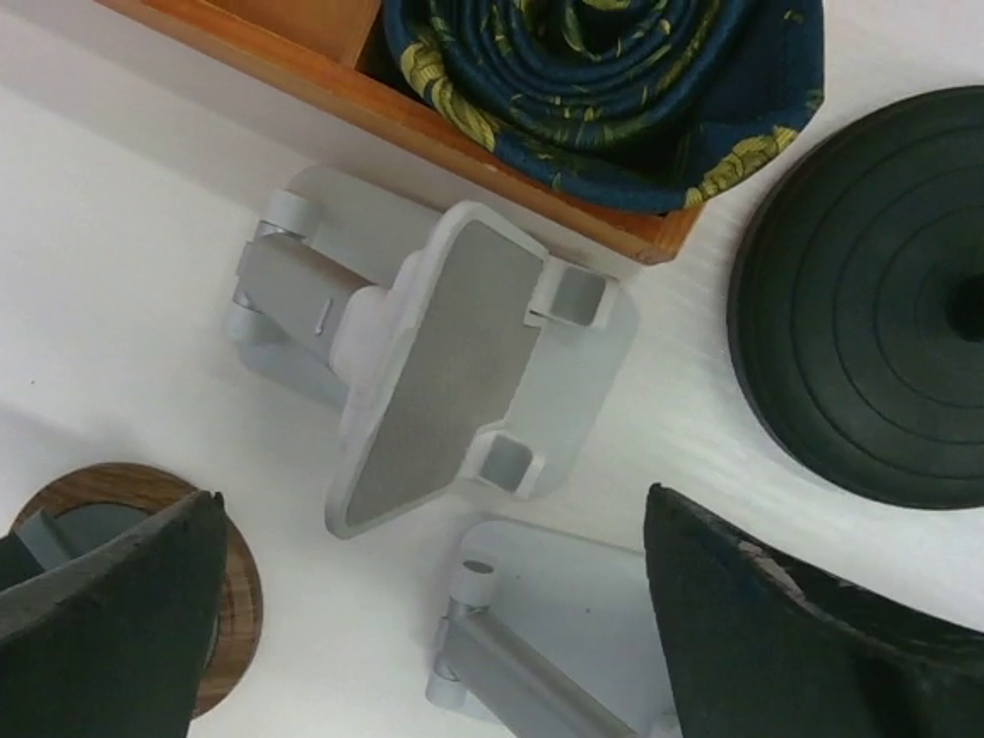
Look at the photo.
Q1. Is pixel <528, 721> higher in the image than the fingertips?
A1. No.

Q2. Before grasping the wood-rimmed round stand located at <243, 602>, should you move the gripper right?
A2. no

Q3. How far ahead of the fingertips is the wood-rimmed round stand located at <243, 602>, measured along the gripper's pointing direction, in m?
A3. 0.026 m from the fingertips.

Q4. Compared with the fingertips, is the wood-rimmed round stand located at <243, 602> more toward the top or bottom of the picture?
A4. The wood-rimmed round stand located at <243, 602> is closer to the bottom edge than the fingertips.

